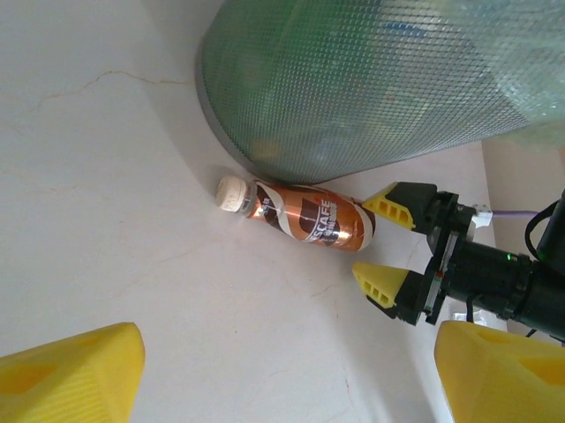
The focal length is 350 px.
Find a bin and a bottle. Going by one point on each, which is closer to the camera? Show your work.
Bin: at (371, 79), depth ≈ 20.6 cm
Bottle: at (305, 214), depth ≈ 32.9 cm
Compare the depths: 20.6 < 32.9
Answer: bin
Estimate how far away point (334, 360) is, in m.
0.380
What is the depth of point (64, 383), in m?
0.064
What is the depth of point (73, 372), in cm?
6.7
